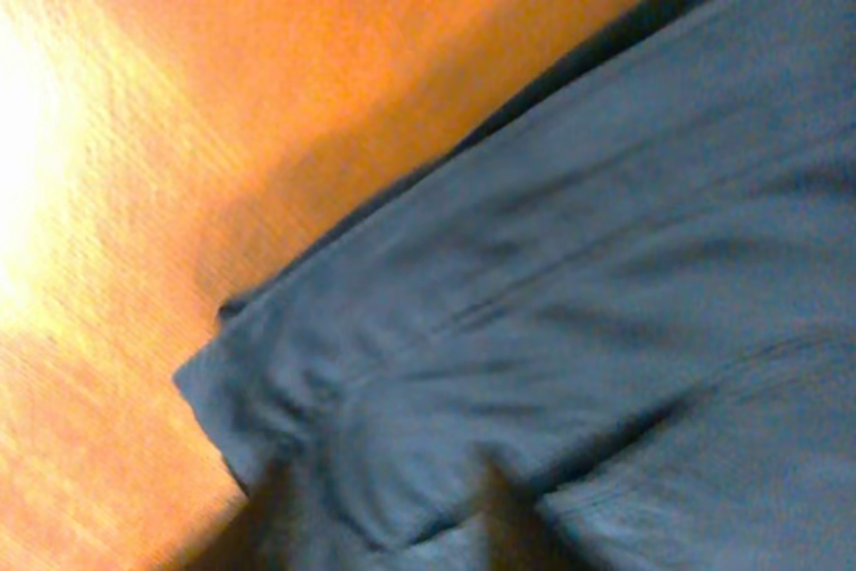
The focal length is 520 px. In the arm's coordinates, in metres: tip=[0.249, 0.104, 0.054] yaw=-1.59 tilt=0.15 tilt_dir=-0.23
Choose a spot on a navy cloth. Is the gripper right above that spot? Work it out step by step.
Navy cloth: pixel (631, 260)
Spot straight below the gripper: (382, 334)
Error right in the image ≈ 0.075 m
Error up in the image ≈ 0.022 m
Image right, in the arm's axes = (cos(yaw), sin(yaw)) = (cos(-1.59), sin(-1.59)) = (-0.019, -1.000)
Image up, in the arm's axes = (-sin(yaw), cos(yaw)) = (1.000, -0.019)
Move = error right × image right + error up × image up = 0.075 × (-0.019, -1.000) + 0.022 × (1.000, -0.019) = (0.021, -0.075) m
Goal = tip + move = (0.249, 0.104) + (0.021, -0.075) = (0.270, 0.029) m
Distance to move = √(0.021² + (-0.075)²) = 0.078 m
Lined up (within 0.02 m)? 0.078 ≥ 0.02, so no
